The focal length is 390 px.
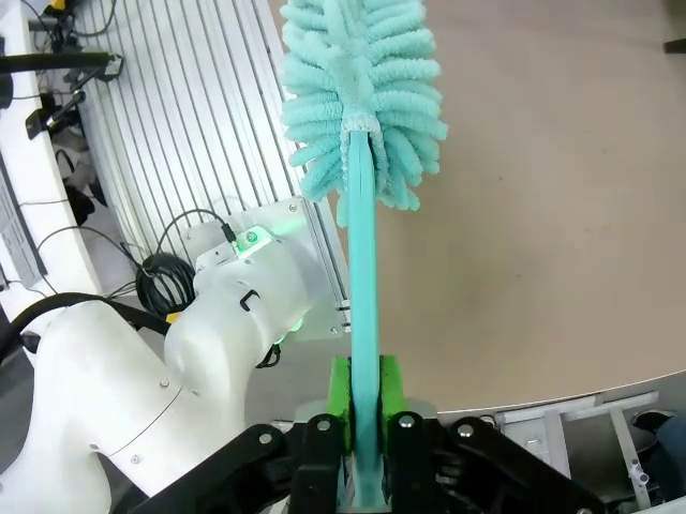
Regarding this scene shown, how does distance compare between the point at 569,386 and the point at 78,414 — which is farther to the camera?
the point at 569,386

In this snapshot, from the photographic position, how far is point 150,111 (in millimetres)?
597

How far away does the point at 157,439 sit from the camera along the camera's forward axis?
287mm

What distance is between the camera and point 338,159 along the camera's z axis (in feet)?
0.492

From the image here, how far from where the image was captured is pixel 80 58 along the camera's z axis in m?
0.446

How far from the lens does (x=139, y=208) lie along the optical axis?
697 millimetres

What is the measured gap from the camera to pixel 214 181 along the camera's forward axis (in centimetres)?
61.9

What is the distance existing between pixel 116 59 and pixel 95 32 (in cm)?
9.9

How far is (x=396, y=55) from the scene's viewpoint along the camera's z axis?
0.448 feet

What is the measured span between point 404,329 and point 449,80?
279 millimetres

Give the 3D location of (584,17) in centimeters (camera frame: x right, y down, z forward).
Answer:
(22.7, -22.5, 24.5)

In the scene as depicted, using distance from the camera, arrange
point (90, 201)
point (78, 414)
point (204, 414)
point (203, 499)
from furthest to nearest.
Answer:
1. point (90, 201)
2. point (204, 414)
3. point (78, 414)
4. point (203, 499)

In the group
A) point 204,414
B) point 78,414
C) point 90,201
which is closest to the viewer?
point 78,414

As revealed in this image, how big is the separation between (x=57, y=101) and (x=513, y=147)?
2.567 ft

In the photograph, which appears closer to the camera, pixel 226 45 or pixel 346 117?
pixel 346 117

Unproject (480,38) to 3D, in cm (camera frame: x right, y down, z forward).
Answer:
(13.4, -20.8, 29.4)

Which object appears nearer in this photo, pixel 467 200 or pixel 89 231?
pixel 467 200

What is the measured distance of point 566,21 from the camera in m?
0.255

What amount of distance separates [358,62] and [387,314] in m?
0.349

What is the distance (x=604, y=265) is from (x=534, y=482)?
1.141 feet

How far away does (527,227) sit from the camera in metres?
0.351

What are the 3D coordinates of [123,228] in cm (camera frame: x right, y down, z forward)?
(-43.5, -8.3, 73.6)

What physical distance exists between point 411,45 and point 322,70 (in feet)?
0.120
